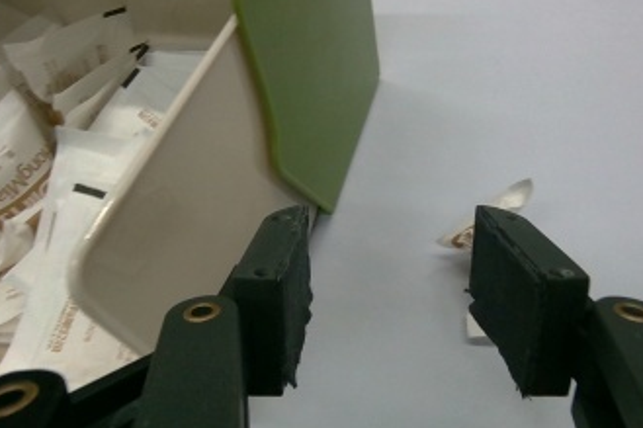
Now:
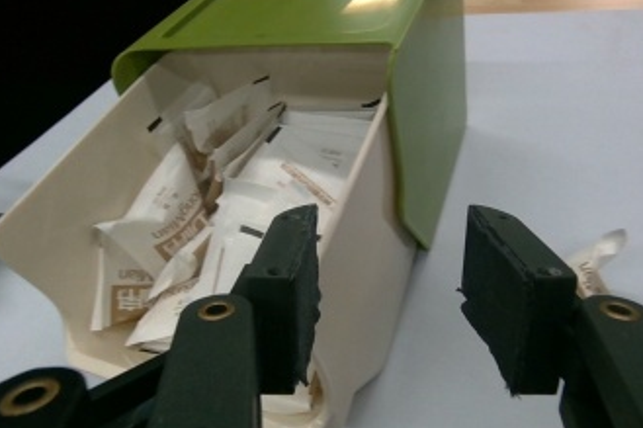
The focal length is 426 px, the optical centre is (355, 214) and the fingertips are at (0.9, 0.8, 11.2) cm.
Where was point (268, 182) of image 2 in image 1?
[122, 134]
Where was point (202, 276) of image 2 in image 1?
[32, 249]
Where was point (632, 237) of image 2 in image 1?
[537, 187]
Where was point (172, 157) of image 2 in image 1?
[6, 108]
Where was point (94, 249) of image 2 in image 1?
out of view
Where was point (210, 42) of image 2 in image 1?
out of view
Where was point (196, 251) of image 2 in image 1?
[30, 219]
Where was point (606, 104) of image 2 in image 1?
[523, 56]
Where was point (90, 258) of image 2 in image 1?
out of view
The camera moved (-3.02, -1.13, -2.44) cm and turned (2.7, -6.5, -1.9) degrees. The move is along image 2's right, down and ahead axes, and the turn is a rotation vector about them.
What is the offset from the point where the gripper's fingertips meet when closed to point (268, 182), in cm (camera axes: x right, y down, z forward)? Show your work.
Match in image 1: (122, 134)
Lens distortion: small
With the camera's turn undone = (122, 134) rotated by (-2.7, 6.5, 1.9) degrees = (185, 152)
Disparity in x = 185 - 268 = -83 px
Pixels from centre = 185 - 355 = -170 px
Depth = (focal length · move right - pixels from centre · move ahead) / disparity = (426 · (-3.02) - (-170) · (-2.44)) / (-83) = (-1286.52 - 414.8) / (-83) = -1701.32 / (-83) = 20.5 cm
Right of the camera = (x - centre x) · depth / focal length = (268 - 355) · 20.5 / 426 = -4.2 cm
Down from the camera = (y - centre y) · depth / focal length = (182 - 214) · 20.5 / 426 = -1.5 cm
From the fingertips = (right, down, depth) - fingertips = (-4.2, -1.5, 20.5) - (0.9, 0.8, 11.2) = (-5.1, -2.3, 9.3) cm
Between the fingers? no
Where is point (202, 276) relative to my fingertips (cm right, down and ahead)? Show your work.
Match in image 1: (32, 249)
Lens distortion: small
With the camera's turn undone = (32, 249) rotated by (-2.7, 6.5, 1.9) degrees = (100, 257)
Disparity in x = 100 - 202 = -102 px
Pixels from centre = 100 - 355 = -255 px
Depth = (focal length · move right - pixels from centre · move ahead) / disparity = (426 · (-3.02) - (-255) · (-2.44)) / (-102) = (-1286.52 - 622.2) / (-102) = -1908.72 / (-102) = 18.7 cm
Right of the camera = (x - centre x) · depth / focal length = (202 - 355) · 18.7 / 426 = -6.7 cm
Down from the camera = (y - centre y) · depth / focal length = (276 - 214) · 18.7 / 426 = 2.7 cm
From the fingertips = (right, down, depth) - fingertips = (-6.7, 2.7, 18.7) - (0.9, 0.8, 11.2) = (-7.6, 1.9, 7.5) cm
Between the fingers? no
